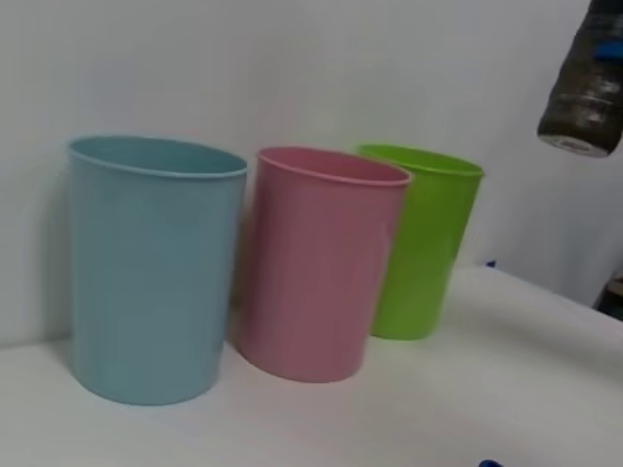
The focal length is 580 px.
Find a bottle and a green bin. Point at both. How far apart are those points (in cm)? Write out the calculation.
Bottle: pixel (589, 80), depth ≈ 42.3 cm
Green bin: pixel (420, 237), depth ≈ 66.1 cm
Difference in the image plane ≈ 10.3 cm
Depth difference = 66.1 − 42.3 = 23.8 cm
Total distance = √(difference in the image plane² + depth difference²) = √(10.3² + 23.8²) = 25.9 cm
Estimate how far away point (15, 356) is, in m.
0.565
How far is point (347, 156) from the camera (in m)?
0.642
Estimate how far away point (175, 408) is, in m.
0.522
